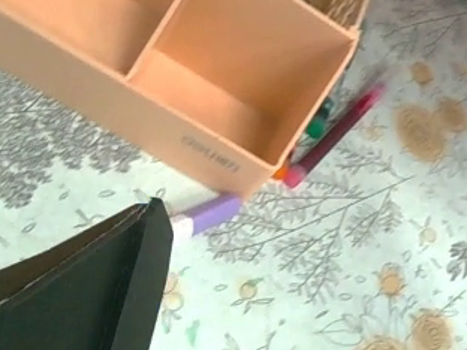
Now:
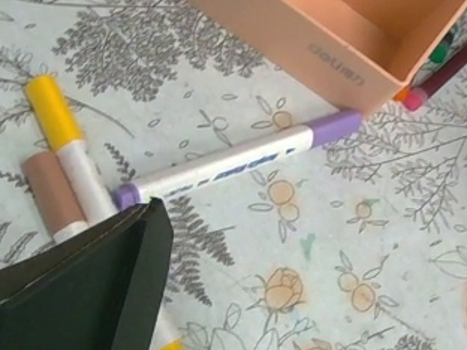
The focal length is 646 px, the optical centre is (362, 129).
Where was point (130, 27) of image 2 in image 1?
[1, 134]
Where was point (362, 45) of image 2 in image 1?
[236, 132]
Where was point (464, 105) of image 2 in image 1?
[344, 176]
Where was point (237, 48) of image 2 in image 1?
[113, 144]
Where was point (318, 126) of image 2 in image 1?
[197, 213]
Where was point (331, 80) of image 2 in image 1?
[208, 167]
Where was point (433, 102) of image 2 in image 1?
[313, 176]
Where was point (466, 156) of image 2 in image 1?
[347, 225]
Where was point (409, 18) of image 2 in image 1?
[282, 100]
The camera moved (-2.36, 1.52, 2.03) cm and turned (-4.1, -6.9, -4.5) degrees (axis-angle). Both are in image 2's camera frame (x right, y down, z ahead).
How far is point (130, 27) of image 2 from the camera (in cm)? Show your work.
Match in image 1: (1, 134)
Lens distortion: small
Corrected for the turn = (1, 134) rotated by (4.1, 6.9, 4.5) degrees = (98, 65)
Parallax in y = 65 - 27 = 38 px
Pixels from centre = 65 - 129 = -64 px
Depth = (focal length · move down - pixels from centre · move ahead) / parallax = (646 · 1.52 - (-64) · 2.03) / 38 = (981.92 - (-129.92)) / 38 = 1111.84 / 38 = 29.3 cm
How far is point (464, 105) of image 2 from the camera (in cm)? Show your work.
Match in image 1: (344, 176)
Lens distortion: small
Corrected for the turn = (344, 176) rotated by (4.1, 6.9, 4.5) degrees = (420, 131)
Parallax in x = 420 - 464 = -44 px
Pixels from centre = 420 - 362 = 58 px
Depth = (focal length · move right - pixels from centre · move ahead) / parallax = (646 · (-2.36) - 58 · 2.03) / (-44) = (-1524.56 - 117.74) / (-44) = -1642.3 / (-44) = 37.3 cm
